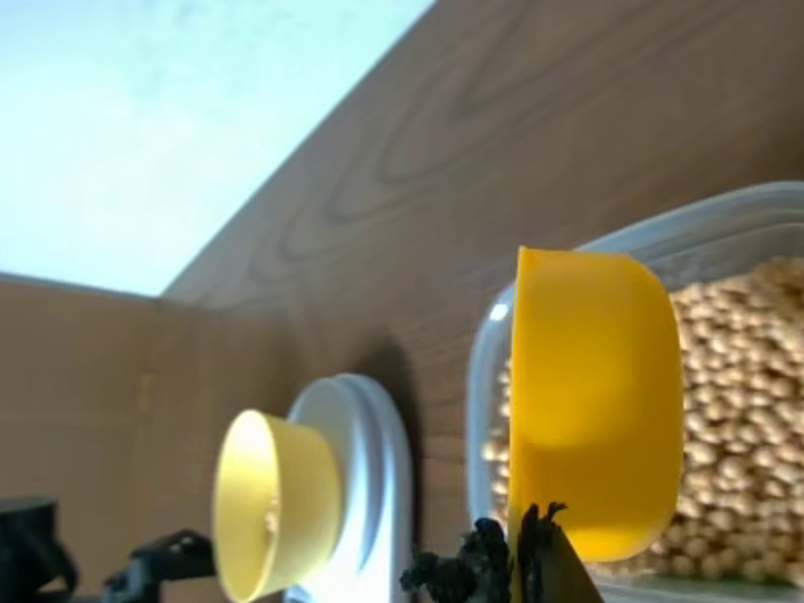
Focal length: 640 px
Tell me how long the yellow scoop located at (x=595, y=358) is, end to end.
55 millimetres
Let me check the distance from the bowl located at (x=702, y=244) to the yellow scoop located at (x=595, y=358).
92 millimetres
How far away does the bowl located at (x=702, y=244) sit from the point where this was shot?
186 millimetres
